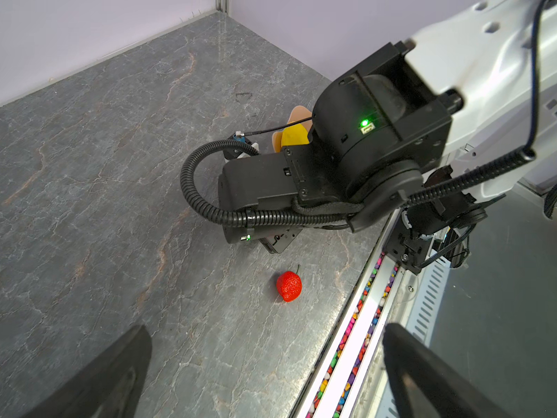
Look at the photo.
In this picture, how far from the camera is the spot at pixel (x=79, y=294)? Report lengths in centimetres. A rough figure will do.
About 31 cm.
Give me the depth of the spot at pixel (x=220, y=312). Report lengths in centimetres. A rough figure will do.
About 34 cm.
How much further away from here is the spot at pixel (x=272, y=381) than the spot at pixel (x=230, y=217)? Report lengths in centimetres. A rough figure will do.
About 14 cm.
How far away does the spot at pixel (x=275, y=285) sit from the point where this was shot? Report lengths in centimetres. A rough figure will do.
About 37 cm.
